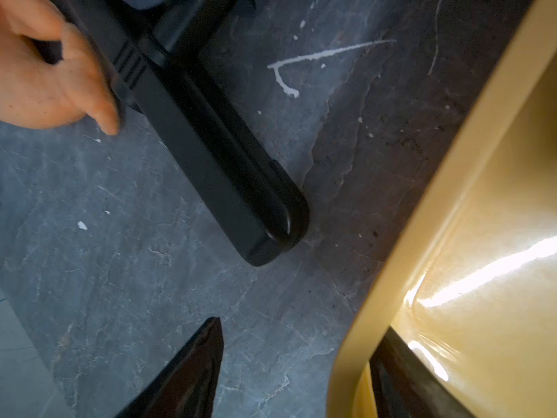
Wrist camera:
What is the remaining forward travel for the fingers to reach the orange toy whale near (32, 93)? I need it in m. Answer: The gripper's remaining advance to be level with the orange toy whale near (32, 93) is 0.099 meters.
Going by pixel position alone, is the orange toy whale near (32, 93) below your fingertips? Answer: No.
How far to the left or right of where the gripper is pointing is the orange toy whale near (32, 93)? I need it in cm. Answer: To line the gripper up with the orange toy whale near (32, 93), it needs to move 16.6 centimeters to the left.
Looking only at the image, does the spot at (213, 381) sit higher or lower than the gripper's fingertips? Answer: The spot at (213, 381) is lower in the image.
